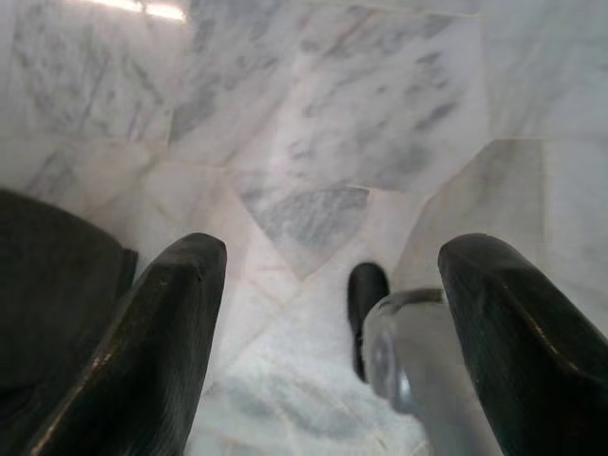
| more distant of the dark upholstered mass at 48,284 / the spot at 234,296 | The spot at 234,296. |
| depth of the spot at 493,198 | 633mm. |
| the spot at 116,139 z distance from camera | 674mm. |
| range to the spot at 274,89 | 657mm. |
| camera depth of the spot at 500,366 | 72mm. |
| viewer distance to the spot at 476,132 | 638mm. |
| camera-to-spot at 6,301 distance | 350mm. |
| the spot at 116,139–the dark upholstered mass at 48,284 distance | 346mm. |
